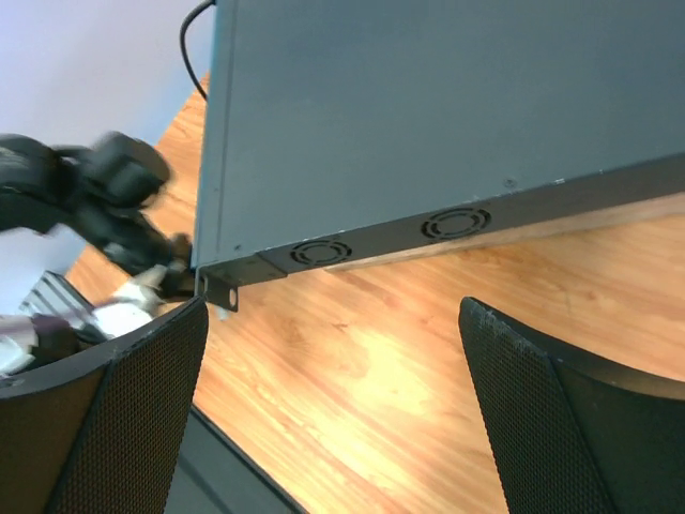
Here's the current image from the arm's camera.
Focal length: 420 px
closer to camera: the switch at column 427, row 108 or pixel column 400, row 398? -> the switch at column 427, row 108
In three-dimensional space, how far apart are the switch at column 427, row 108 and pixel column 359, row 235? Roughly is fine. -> ~8cm
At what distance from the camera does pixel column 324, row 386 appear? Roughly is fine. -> ~53cm
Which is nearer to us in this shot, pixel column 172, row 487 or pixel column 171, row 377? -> pixel column 171, row 377
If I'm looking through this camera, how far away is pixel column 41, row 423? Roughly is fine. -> ~7cm
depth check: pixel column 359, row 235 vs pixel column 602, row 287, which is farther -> pixel column 602, row 287
